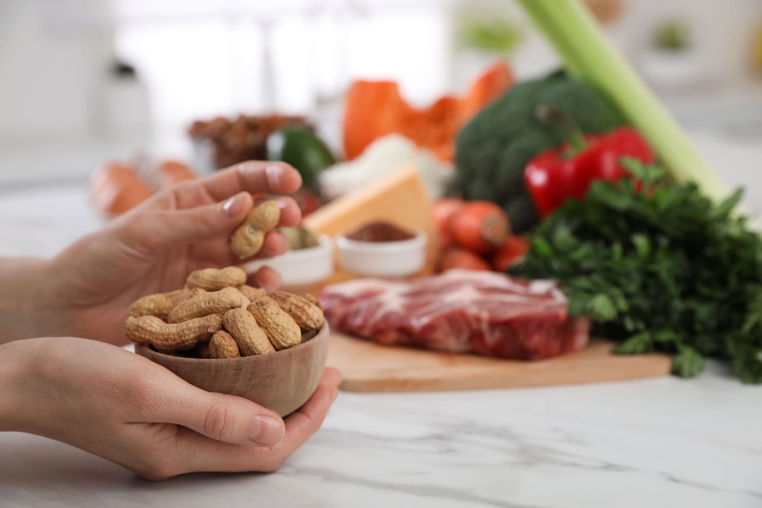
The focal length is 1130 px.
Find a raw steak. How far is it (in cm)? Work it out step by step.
Location: (459, 313)
Edge pixels: (322, 301), (587, 324)
Size in pixels = sqrt((587 - 322)**2 + (324 - 301)**2) = 266 px
Actual size ~ 17.5 cm
Distance = focal length * actual size / size in pixels = 1130 * 17.5 / 266 = 74.3 cm
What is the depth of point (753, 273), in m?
0.723
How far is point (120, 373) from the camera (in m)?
0.542
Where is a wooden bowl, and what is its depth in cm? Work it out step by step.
Location: (257, 372)
Edge pixels: (135, 351), (321, 374)
Size in pixels = sqrt((321 - 135)**2 + (374 - 351)**2) = 187 px
Actual size ~ 9.2 cm
Distance = focal length * actual size / size in pixels = 1130 * 9.2 / 187 = 55.6 cm
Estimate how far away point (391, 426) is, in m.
0.648
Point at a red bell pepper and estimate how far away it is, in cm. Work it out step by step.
Location: (581, 163)
Edge pixels: (527, 187), (640, 135)
Size in pixels = sqrt((640 - 527)**2 + (187 - 135)**2) = 124 px
Actual size ~ 10.1 cm
Distance = focal length * actual size / size in pixels = 1130 * 10.1 / 124 = 92.0 cm
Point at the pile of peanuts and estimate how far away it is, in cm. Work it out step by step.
Location: (223, 317)
Edge pixels: (127, 318), (322, 315)
Size in pixels = sqrt((322 - 127)**2 + (318 - 315)**2) = 195 px
Actual size ~ 9.9 cm
Distance = focal length * actual size / size in pixels = 1130 * 9.9 / 195 = 57.4 cm
